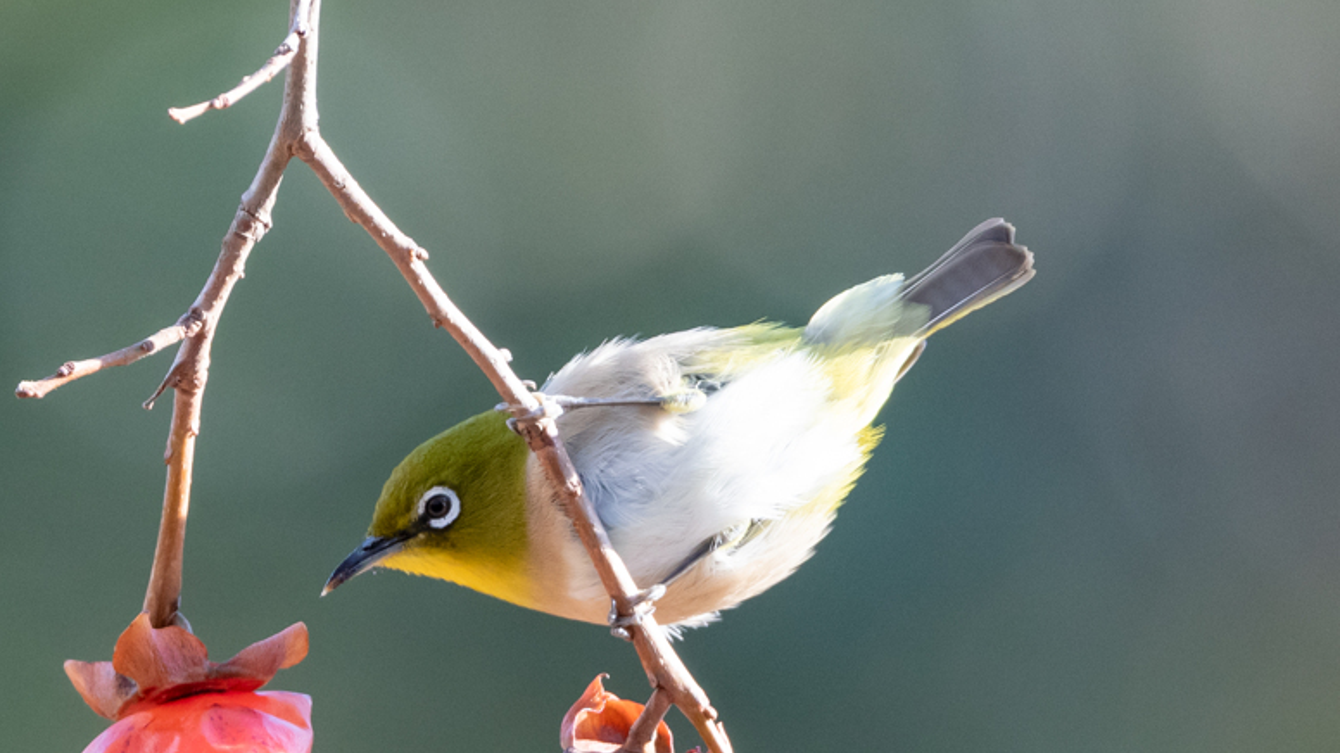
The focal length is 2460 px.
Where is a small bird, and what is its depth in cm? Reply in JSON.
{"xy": [682, 451], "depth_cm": 38.3}
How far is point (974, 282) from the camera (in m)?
0.399
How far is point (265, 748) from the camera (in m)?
0.286
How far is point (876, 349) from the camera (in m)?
0.402
